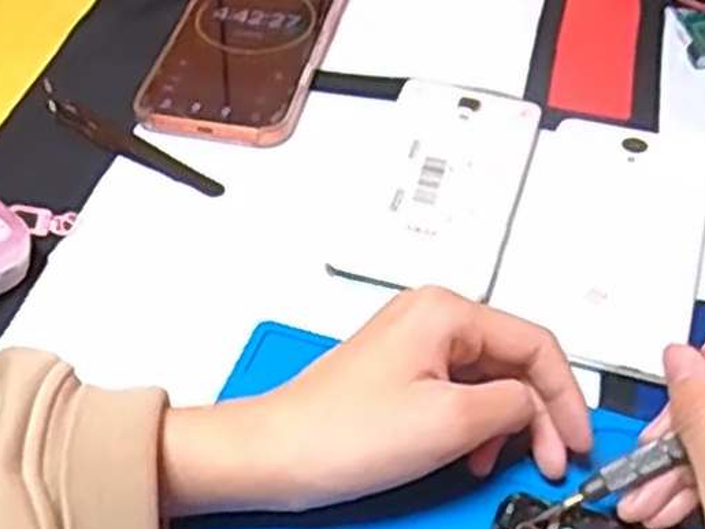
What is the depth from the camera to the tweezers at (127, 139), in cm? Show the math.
Edge pixels: (43, 89), (218, 197)
True size across the view ≈ 10.3 cm
Size in the image = sqrt((218 - 43)^2 + (197 - 89)^2) = 206 px
Focal length ≈ 1000 px
Distance = focal length * true size / size in the image = 1000 * 10.3 / 206 = 50.0 cm
